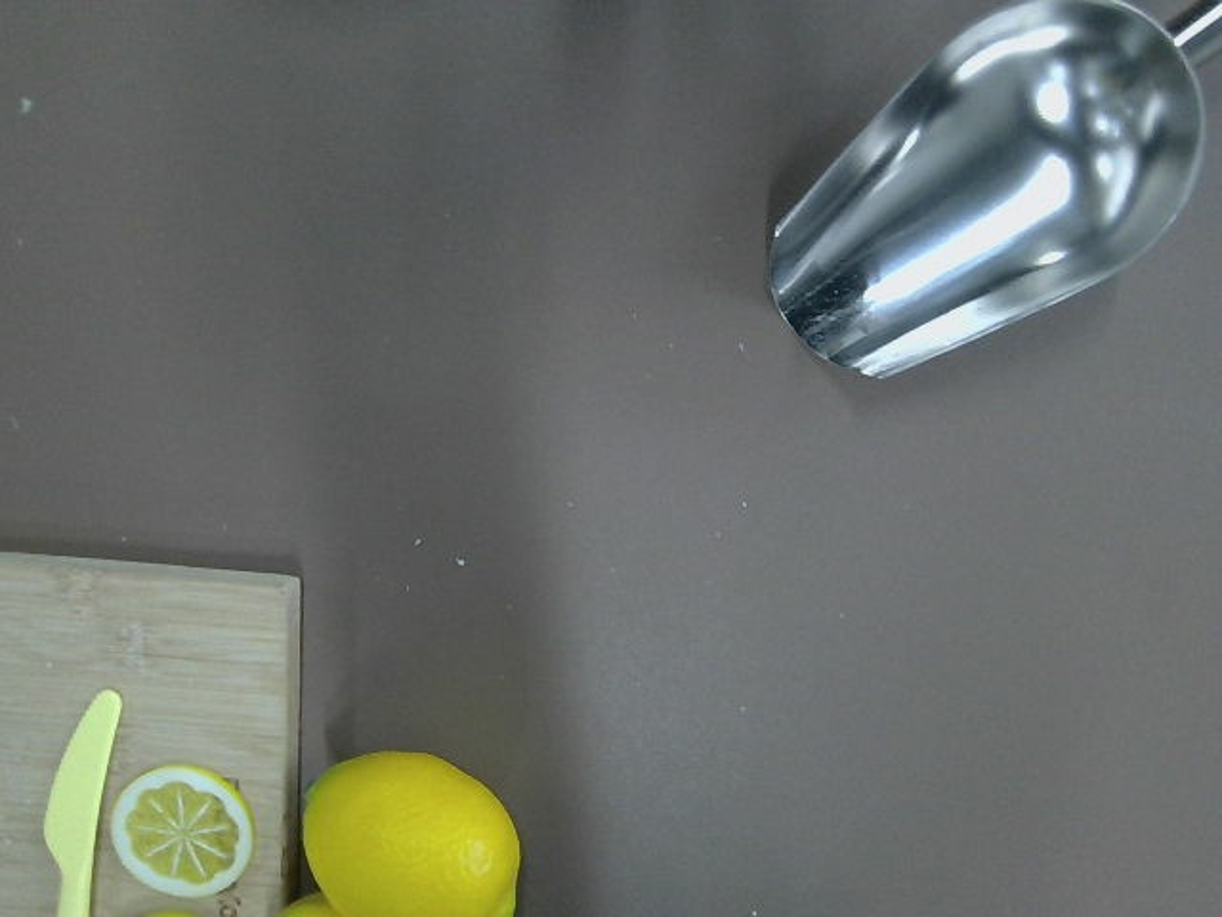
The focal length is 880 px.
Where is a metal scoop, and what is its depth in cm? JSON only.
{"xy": [993, 184], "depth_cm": 31.1}
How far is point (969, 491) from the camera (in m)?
0.35
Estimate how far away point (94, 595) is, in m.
0.36
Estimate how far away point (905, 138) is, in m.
0.31
